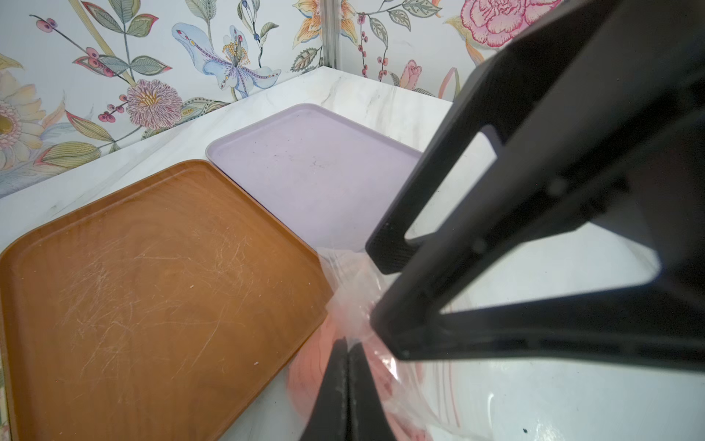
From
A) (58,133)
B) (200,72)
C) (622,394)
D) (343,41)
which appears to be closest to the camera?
(622,394)

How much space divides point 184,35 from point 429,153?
562 millimetres

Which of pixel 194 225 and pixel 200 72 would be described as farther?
pixel 200 72

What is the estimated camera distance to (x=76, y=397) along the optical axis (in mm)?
179

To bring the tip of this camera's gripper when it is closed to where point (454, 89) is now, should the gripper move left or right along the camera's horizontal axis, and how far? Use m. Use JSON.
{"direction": "right", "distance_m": 0.244}

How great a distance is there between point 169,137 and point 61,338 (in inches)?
12.70

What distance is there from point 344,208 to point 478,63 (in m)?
0.455

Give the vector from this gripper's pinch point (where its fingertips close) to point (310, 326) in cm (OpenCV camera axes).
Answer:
(-3.3, 3.9, 11.6)

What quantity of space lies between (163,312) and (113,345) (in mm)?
38

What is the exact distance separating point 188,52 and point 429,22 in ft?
1.609

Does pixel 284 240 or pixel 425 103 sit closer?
pixel 284 240

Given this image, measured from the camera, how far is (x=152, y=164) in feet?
1.239

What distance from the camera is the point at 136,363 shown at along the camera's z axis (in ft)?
0.636

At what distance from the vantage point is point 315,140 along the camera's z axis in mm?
409

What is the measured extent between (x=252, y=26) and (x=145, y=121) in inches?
11.21

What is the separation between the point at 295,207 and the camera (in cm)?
30.5

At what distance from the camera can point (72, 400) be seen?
178mm

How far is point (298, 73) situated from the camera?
676 mm

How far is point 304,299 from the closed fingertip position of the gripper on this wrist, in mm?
141

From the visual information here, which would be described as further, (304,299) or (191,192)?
(191,192)

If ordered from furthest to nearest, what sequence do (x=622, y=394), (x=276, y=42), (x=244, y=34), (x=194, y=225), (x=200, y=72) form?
(x=276, y=42)
(x=244, y=34)
(x=200, y=72)
(x=194, y=225)
(x=622, y=394)

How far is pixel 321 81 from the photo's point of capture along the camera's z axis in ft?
1.956

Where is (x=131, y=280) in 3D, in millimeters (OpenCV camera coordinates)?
(-213, 60, 242)

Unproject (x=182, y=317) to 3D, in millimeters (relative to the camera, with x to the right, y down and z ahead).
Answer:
(-146, 85, 217)

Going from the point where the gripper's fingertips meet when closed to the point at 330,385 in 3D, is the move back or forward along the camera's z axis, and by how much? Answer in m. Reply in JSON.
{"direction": "back", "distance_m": 0.024}

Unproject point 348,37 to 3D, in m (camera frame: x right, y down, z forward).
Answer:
(-0.002, -0.451, 0.672)

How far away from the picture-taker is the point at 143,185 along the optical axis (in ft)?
1.076
